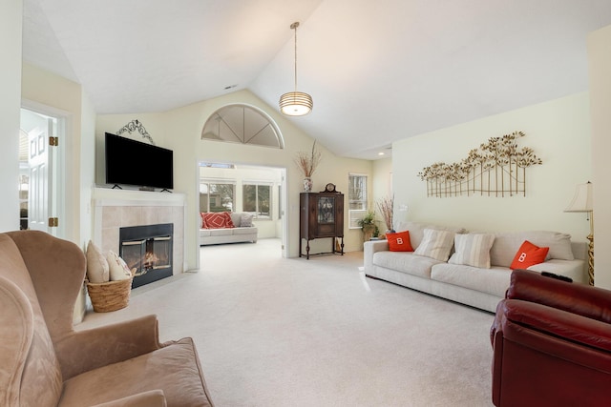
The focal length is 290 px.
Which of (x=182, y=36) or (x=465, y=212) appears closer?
(x=182, y=36)

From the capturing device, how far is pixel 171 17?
2.45 metres

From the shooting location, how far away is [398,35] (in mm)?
3316

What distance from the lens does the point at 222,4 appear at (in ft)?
8.42

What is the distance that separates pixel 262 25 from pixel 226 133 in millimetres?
2545

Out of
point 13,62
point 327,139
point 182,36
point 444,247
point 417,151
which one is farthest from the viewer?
point 327,139

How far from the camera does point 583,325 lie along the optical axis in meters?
1.28

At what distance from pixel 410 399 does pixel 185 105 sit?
5.02m

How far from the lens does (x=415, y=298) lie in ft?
11.7

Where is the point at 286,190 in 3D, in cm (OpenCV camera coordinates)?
(-39, -28, 611)

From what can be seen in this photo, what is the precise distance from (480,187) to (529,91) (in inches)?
52.0

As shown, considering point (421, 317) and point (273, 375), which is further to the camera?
point (421, 317)

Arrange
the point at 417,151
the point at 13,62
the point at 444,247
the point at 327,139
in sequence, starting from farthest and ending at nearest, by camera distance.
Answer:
1. the point at 327,139
2. the point at 417,151
3. the point at 444,247
4. the point at 13,62

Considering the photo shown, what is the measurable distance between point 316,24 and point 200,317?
3607 mm

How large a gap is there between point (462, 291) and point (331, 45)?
3399 millimetres

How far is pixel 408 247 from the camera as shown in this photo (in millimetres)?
4441

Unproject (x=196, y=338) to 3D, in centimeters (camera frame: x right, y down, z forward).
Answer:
(-93, 116, 249)

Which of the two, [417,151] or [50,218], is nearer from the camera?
[50,218]

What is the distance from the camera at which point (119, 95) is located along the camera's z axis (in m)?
3.46

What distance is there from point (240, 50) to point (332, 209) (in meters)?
3.68

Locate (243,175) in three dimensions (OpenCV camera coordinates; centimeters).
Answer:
(-201, -90, 954)

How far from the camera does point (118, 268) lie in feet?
10.8

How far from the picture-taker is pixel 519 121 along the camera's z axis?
3.73 meters
